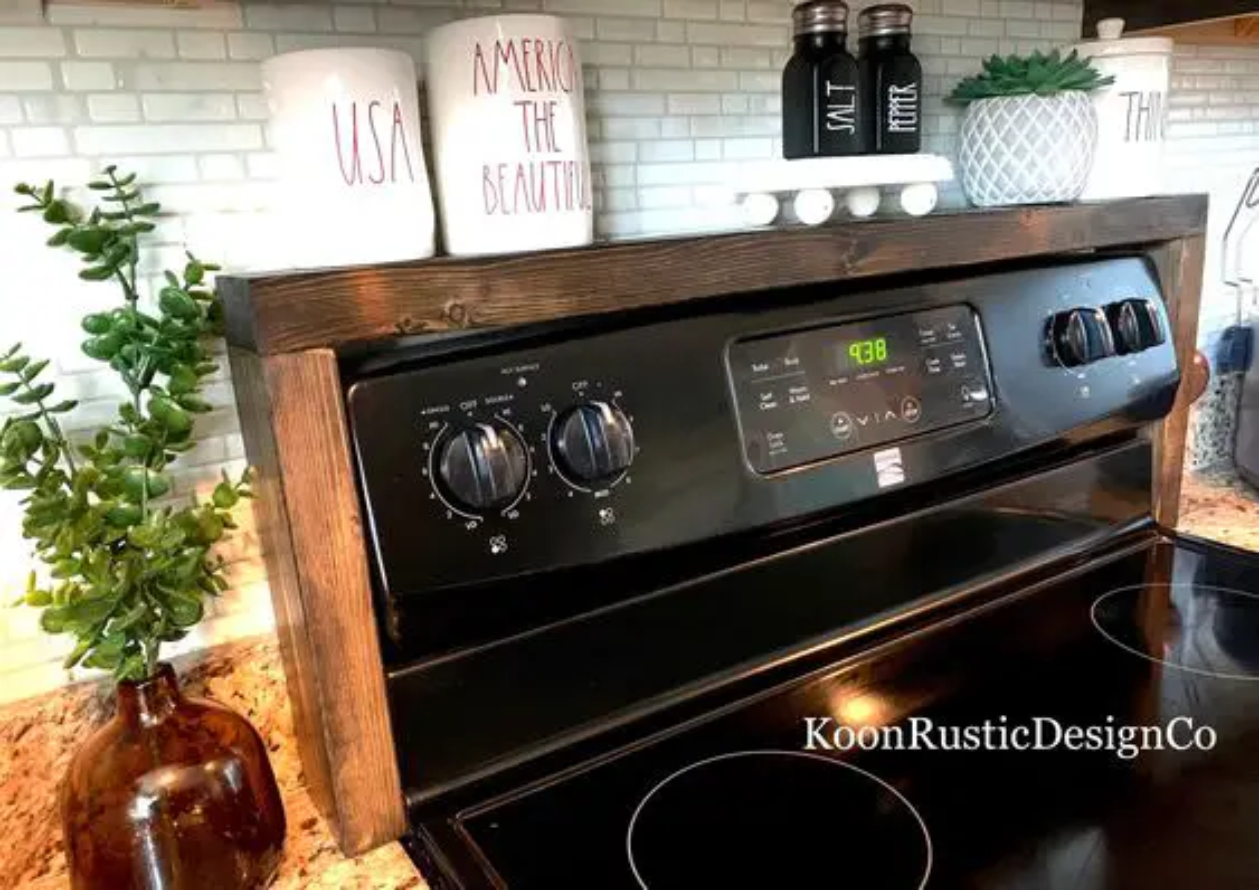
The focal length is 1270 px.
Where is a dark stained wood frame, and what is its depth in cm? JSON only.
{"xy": [548, 289], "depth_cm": 90.2}
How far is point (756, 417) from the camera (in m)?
1.00
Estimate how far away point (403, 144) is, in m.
0.91
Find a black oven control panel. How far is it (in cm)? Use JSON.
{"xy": [730, 419], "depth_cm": 99.0}
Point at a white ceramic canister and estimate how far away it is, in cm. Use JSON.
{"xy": [508, 135], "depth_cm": 92.1}
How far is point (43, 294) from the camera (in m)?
0.91
